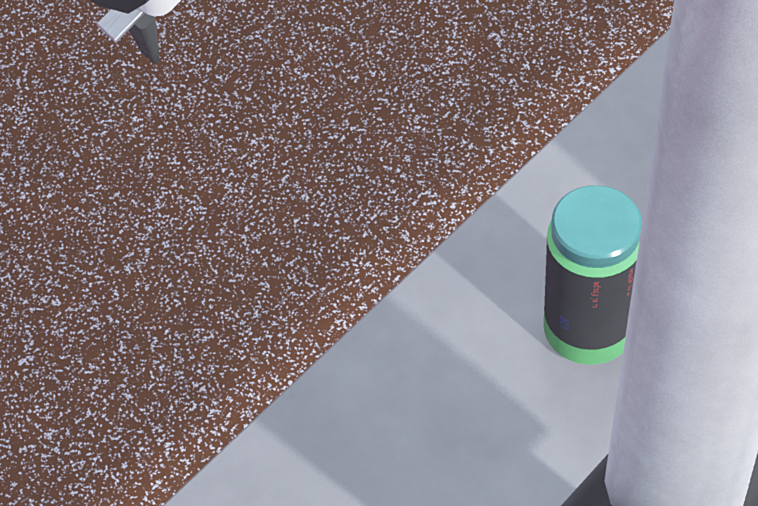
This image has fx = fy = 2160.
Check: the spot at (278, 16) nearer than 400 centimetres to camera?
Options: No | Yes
Yes
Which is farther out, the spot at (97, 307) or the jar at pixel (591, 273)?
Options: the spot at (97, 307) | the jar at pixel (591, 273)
the spot at (97, 307)
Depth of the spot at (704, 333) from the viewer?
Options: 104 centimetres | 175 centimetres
104 centimetres
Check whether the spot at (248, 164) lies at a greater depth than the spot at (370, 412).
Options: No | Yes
Yes
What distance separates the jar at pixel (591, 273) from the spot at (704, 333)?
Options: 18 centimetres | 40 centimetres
40 centimetres
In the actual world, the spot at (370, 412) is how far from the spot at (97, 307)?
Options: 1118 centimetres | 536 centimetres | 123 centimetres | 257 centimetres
123 centimetres
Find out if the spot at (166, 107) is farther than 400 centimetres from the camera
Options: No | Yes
No
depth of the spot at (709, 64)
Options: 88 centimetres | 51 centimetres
88 centimetres
